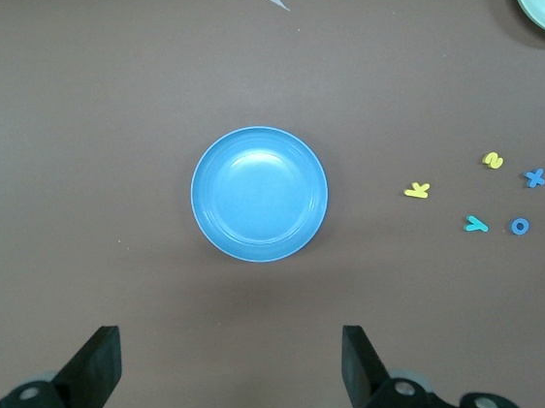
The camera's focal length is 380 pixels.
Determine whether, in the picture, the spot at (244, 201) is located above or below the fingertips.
above
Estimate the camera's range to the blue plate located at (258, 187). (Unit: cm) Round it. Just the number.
56
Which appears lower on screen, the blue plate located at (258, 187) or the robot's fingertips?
the robot's fingertips
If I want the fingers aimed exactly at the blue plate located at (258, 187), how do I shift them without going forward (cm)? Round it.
right by 1 / up by 3
